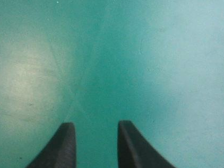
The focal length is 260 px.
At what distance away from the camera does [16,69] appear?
0.222 metres

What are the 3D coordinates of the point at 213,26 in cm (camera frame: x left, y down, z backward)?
(-7.8, -4.5, -20.8)

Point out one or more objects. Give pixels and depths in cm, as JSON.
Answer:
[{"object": "box", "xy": [95, 125], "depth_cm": 22.2}]

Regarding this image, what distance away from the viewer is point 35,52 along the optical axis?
219mm

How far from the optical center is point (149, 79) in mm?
215

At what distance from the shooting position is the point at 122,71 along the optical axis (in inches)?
8.51

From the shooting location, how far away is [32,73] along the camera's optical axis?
0.727ft

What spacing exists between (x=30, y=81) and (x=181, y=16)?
0.134 meters

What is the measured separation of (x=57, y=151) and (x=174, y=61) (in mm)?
146

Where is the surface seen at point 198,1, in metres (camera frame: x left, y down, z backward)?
(-0.066, -0.064, -0.207)

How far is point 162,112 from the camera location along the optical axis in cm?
21.7

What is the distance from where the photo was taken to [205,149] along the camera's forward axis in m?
0.218

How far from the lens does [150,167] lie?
0.081m

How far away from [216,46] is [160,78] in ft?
0.160

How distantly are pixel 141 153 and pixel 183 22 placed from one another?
14.8cm
